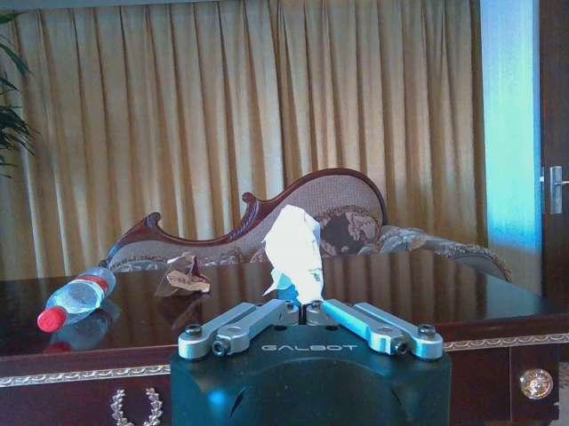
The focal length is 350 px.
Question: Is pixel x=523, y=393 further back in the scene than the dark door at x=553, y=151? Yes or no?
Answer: No

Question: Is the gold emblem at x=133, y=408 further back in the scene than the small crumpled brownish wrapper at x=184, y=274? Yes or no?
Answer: No

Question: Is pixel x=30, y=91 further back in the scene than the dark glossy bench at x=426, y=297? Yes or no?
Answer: Yes

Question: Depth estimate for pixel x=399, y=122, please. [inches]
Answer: 103.7

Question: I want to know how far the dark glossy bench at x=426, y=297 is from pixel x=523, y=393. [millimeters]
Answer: 172

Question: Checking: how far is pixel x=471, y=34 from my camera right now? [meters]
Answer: 2.604

